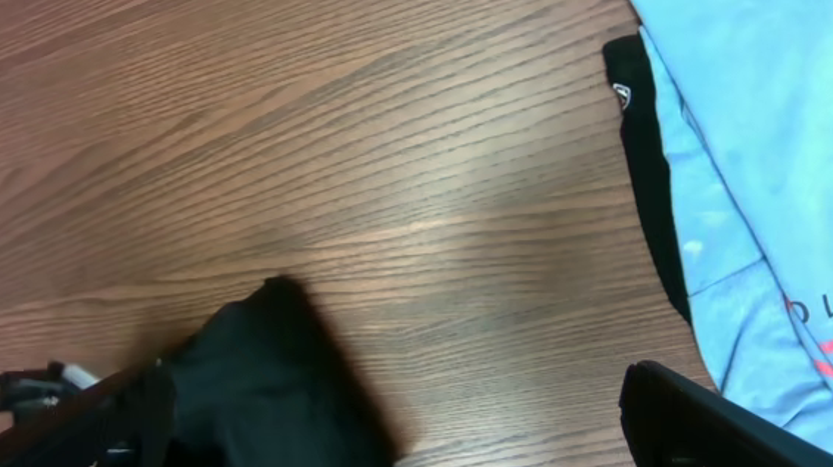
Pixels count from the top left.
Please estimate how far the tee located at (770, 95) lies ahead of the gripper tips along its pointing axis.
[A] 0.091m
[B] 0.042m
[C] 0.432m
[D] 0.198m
D
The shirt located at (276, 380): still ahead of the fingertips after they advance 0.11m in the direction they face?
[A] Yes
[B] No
A
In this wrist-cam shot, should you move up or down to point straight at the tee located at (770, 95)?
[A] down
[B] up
B
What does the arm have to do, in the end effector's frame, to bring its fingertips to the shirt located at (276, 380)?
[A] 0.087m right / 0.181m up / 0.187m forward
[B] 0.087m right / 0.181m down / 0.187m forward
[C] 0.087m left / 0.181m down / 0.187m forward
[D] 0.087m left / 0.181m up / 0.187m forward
C
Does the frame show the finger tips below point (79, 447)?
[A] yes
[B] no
B
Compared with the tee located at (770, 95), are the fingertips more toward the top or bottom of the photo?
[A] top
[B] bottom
B
